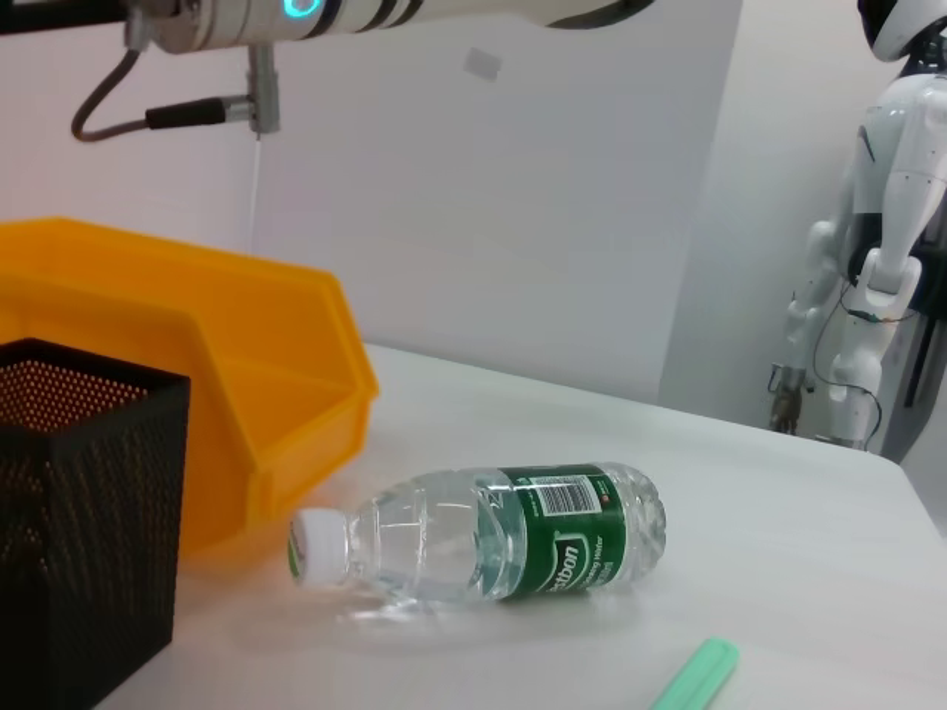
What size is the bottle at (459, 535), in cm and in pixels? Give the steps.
True span ≈ 18.1 cm
Edges: (288, 543), (665, 527)
Span in pixels = √((665 − 288)² + (543 − 527)²) = 377 px
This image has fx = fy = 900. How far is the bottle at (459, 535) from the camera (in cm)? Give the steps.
Depth = focal length × true span ÷ span in pixels = 900 × 18.1 ÷ 377 = 43.2 cm
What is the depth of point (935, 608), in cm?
48.7
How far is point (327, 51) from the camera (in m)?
0.804
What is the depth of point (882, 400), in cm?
199.5
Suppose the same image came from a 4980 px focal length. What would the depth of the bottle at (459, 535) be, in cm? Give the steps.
Depth = focal length × true span ÷ span in pixels = 4980 × 18.1 ÷ 377 = 239.1 cm
